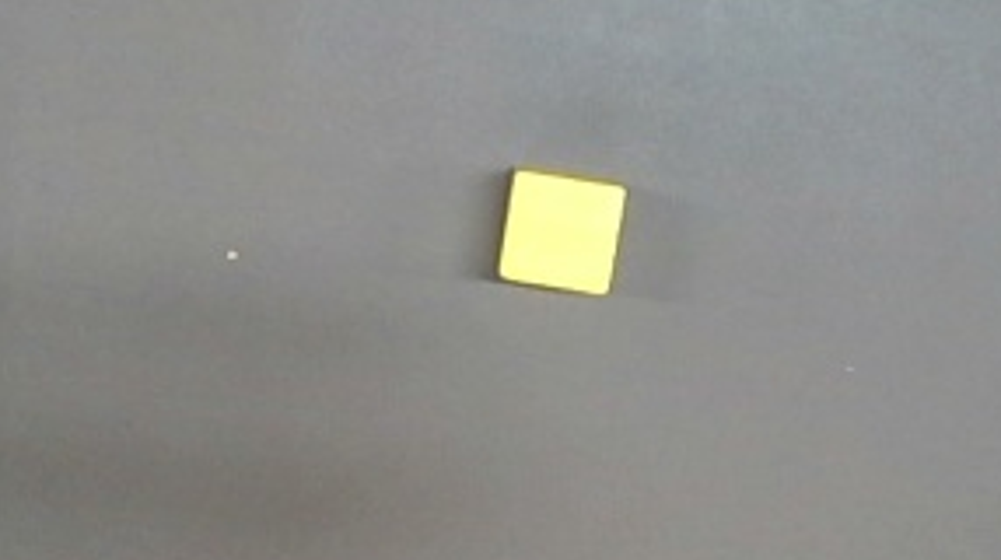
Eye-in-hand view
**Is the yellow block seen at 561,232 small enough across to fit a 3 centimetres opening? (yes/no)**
No

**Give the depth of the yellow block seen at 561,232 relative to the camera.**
About 61.1 centimetres

